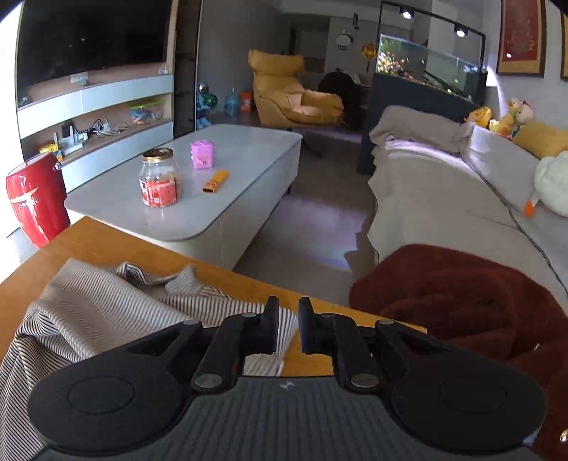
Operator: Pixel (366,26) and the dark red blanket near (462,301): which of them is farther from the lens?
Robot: Pixel (366,26).
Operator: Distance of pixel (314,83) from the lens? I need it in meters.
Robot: Approx. 4.54 m.
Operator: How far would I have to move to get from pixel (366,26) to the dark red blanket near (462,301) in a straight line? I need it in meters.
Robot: Approx. 5.93 m.
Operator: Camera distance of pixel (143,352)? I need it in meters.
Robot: Approx. 0.07 m.
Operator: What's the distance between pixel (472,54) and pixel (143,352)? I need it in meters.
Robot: Approx. 3.12 m.
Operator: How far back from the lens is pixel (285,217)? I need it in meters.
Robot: Approx. 1.46 m.
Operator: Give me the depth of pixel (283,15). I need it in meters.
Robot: Approx. 4.00 m.
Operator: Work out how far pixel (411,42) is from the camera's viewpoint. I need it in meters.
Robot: Approx. 1.48 m.
